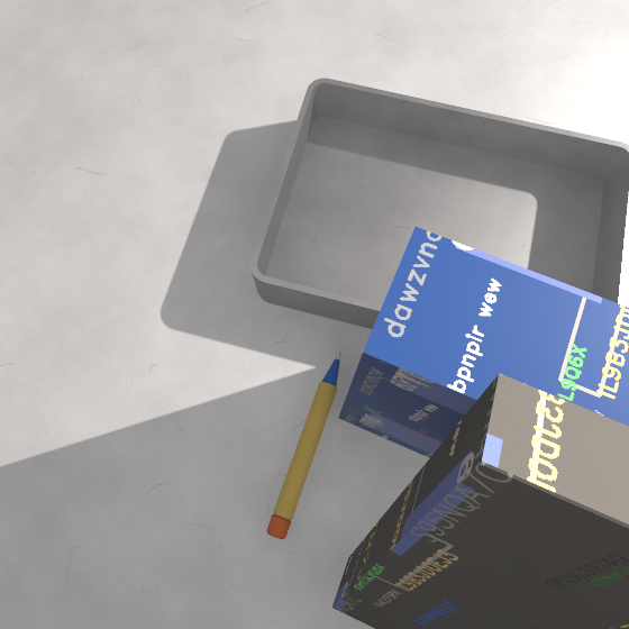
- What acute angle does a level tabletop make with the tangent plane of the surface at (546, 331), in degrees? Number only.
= 0
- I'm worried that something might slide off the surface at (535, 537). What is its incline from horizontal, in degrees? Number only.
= 68
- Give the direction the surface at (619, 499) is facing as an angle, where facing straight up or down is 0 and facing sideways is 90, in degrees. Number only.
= 22
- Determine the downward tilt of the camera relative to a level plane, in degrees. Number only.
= 72
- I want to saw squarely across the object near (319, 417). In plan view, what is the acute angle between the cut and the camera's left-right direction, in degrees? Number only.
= 20
